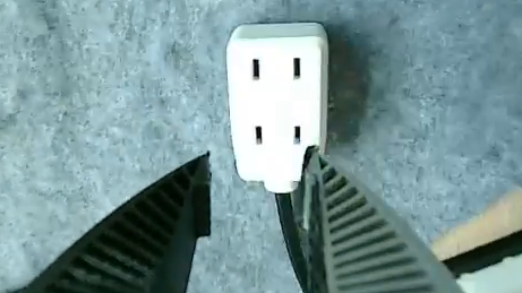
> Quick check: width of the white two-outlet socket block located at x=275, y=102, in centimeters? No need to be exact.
3
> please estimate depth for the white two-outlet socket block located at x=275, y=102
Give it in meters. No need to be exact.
0.15
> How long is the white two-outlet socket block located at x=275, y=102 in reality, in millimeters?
54
